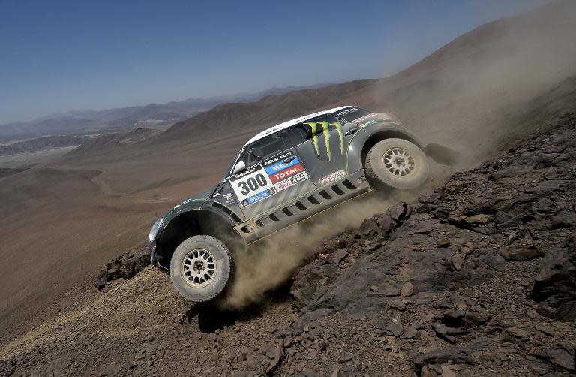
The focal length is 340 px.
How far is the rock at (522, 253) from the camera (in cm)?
300.0
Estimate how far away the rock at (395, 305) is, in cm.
318.9
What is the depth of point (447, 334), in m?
2.71
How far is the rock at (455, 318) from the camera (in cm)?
279.1
